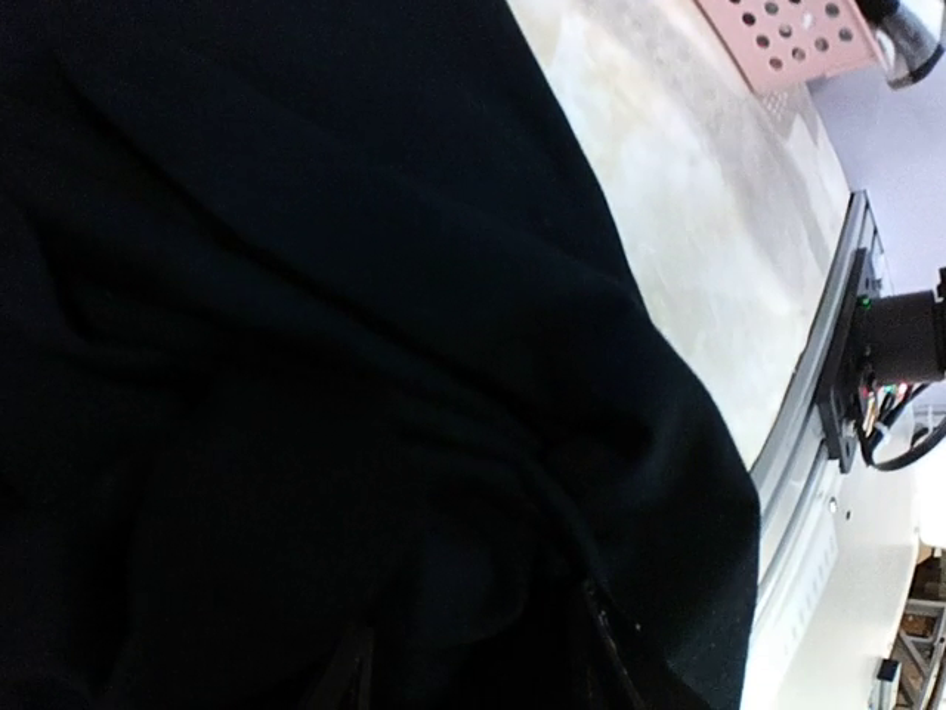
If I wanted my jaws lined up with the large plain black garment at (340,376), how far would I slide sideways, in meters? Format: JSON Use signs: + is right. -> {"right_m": -0.026}
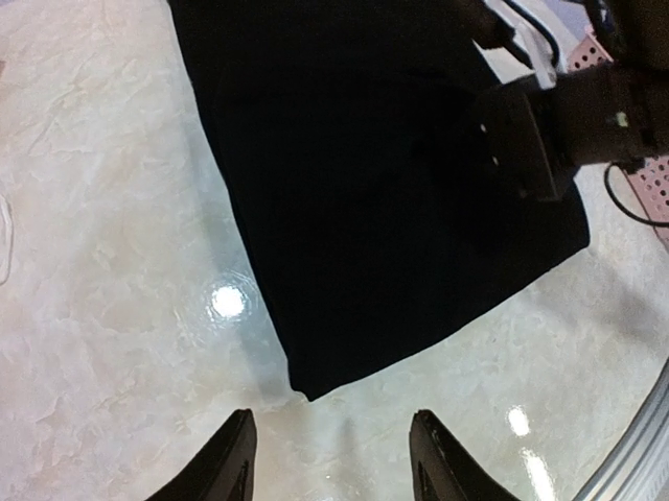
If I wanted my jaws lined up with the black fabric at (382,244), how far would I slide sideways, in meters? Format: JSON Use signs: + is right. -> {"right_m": 0.031}
